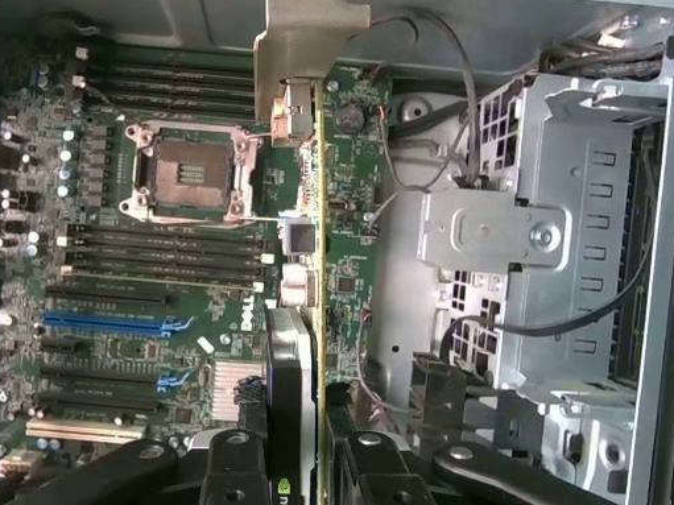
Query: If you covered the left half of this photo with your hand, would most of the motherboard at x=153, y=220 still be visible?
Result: no
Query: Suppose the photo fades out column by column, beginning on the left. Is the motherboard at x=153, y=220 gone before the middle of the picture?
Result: yes
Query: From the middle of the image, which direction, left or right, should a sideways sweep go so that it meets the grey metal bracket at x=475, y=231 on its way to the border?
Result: right
